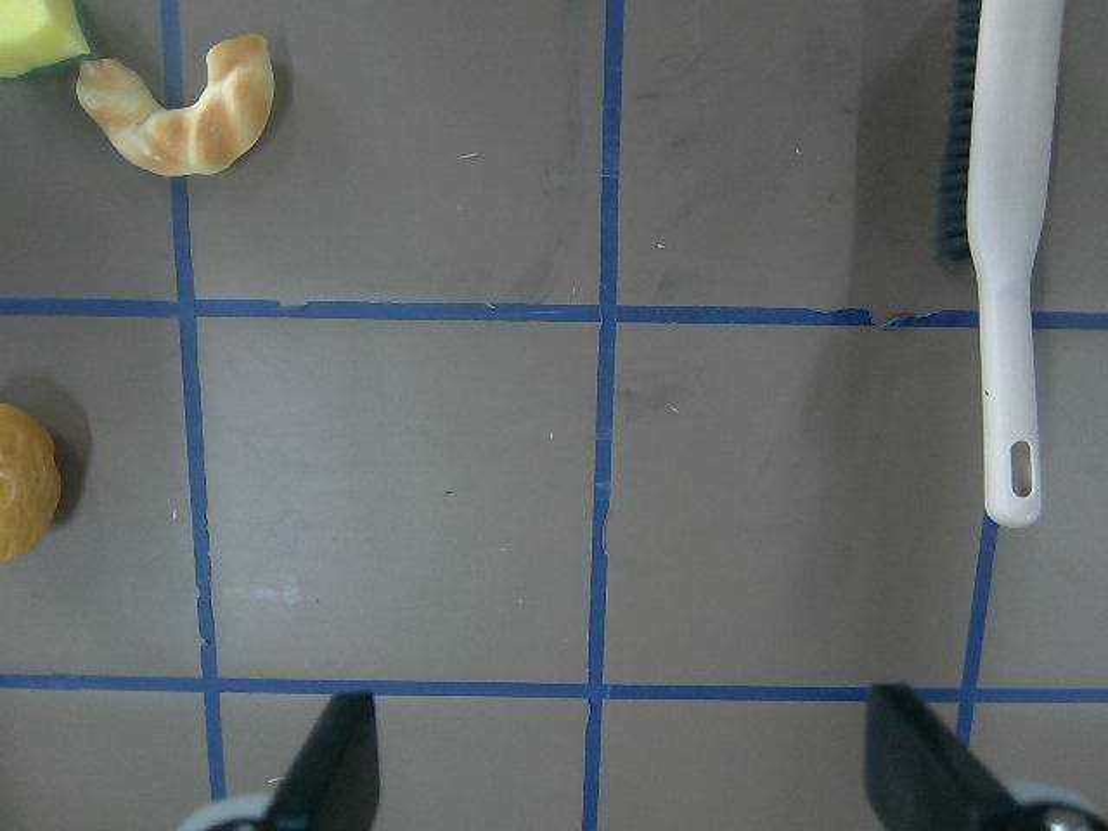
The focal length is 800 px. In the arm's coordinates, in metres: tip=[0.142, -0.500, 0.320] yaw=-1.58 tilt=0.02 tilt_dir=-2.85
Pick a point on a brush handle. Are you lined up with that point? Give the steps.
Brush handle: pixel (1022, 30)
Going straight down, the gripper lands at: (579, 449)
Error right in the picture: about 0.219 m
Error up in the picture: about 0.213 m
Picture right, in the arm's axes = (cos(yaw), sin(yaw)) = (cos(-1.58), sin(-1.58)) = (-0.009, -1.000)
Picture up, in the arm's axes = (-sin(yaw), cos(yaw)) = (1.000, -0.009)
Move = error right * picture right + error up * picture up = 0.219 * (-0.009, -1.000) + 0.213 * (1.000, -0.009) = (0.211, -0.221) m
Goal = tip + move = (0.142, -0.500) + (0.211, -0.221) = (0.353, -0.721) m
Distance to move = sqrt(0.211^2 + (-0.221)^2) = 0.306 m
Lined up (within 0.02 m)? 0.306 >= 0.02, so no
